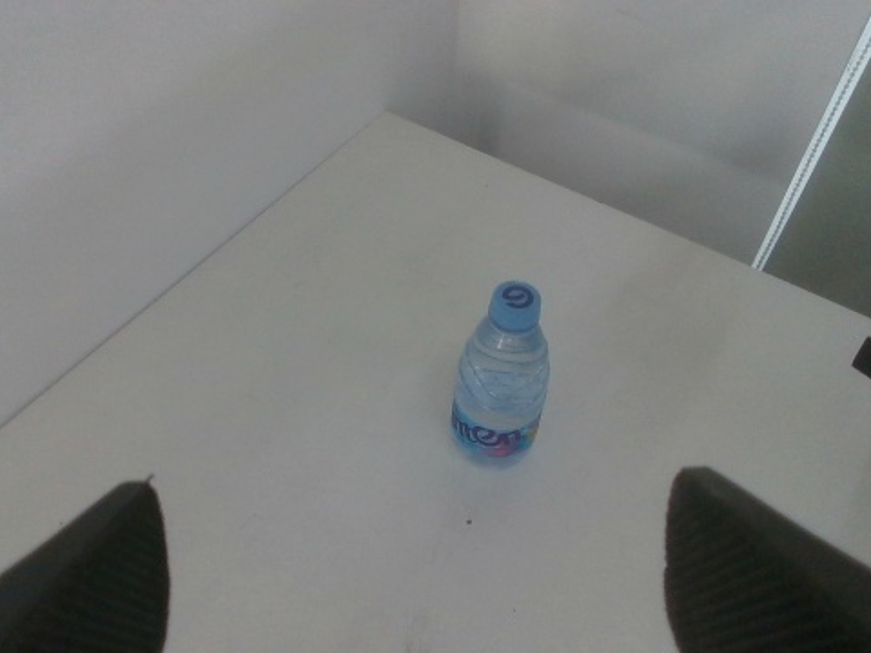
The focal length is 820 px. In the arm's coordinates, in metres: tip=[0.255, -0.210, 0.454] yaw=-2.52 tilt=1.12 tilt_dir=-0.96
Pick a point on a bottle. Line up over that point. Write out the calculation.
Bottle: pixel (501, 378)
Spot straight below the gripper: below the picture
Gap right in the picture ≈ 0.072 m
Gap up in the picture ≈ 0.277 m
Picture right, in the arm's axes = (cos(yaw), sin(yaw)) = (cos(-2.52), sin(-2.52)) = (-0.813, -0.582)
Picture up, in the arm's axes = (-sin(yaw), cos(yaw)) = (0.582, -0.813)
Move = gap right × picture right + gap up × picture up = 0.072 × (-0.813, -0.582) + 0.277 × (0.582, -0.813) = (0.103, -0.267) m
New position = tip + move = (0.255, -0.210) + (0.103, -0.267) = (0.358, -0.477) m
Distance to move = √(0.103² + (-0.267)²) = 0.286 m
Lined up already (within 0.02 m)? 0.286 ≥ 0.02, so no
